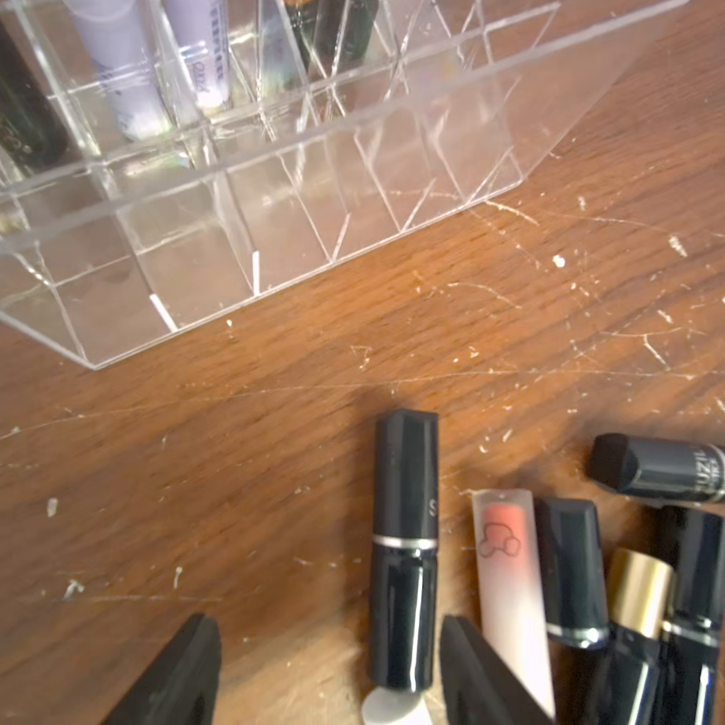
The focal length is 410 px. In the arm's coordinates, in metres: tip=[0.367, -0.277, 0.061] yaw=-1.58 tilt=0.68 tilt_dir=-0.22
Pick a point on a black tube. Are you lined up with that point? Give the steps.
Black tube: at (403, 550)
Going straight down, the gripper lands at: (304, 583)
Gap right in the picture ≈ 0.028 m
Gap up in the picture ≈ 0.011 m
Picture right, in the arm's axes = (cos(yaw), sin(yaw)) = (cos(-1.58), sin(-1.58)) = (-0.009, -1.000)
Picture up, in the arm's axes = (-sin(yaw), cos(yaw)) = (1.000, -0.009)
Move = gap right × picture right + gap up × picture up = 0.028 × (-0.009, -1.000) + 0.011 × (1.000, -0.009) = (0.011, -0.028) m
New position = tip + move = (0.367, -0.277) + (0.011, -0.028) = (0.378, -0.305) m
Distance to move = √(0.011² + (-0.028)²) = 0.030 m
Lined up (within 0.02 m)? 0.030 ≥ 0.02, so no
